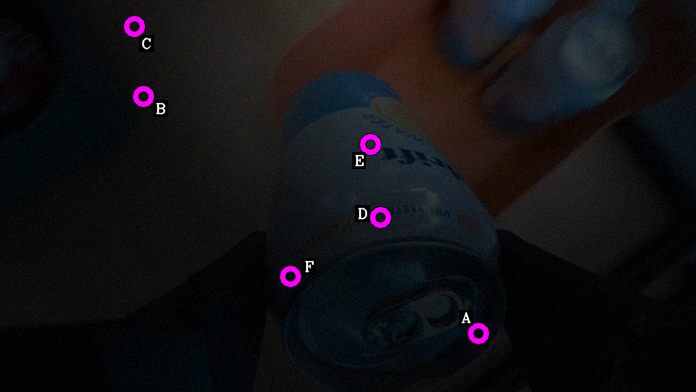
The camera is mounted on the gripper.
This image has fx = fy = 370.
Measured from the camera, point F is 8.3 cm away.
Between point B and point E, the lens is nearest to point E.
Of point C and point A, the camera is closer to point A.
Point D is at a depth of 8.2 cm.
